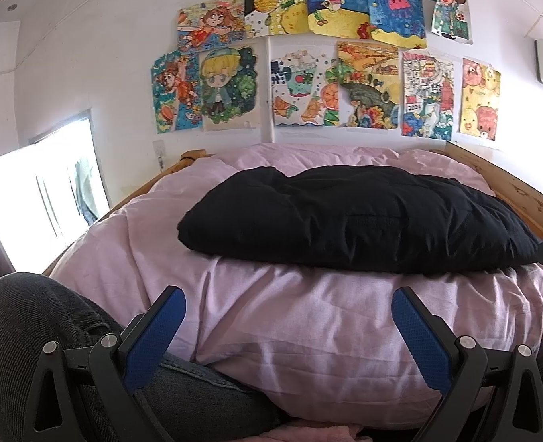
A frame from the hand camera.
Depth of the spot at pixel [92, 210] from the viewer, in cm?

141.9 centimeters

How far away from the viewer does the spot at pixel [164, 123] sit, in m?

1.030 meters

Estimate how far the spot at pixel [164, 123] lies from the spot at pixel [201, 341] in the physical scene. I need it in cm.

108.4 centimeters

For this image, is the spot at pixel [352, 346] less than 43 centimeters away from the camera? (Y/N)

Y

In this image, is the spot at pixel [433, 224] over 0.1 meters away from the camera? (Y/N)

Y

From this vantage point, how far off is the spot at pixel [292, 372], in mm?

213 millimeters

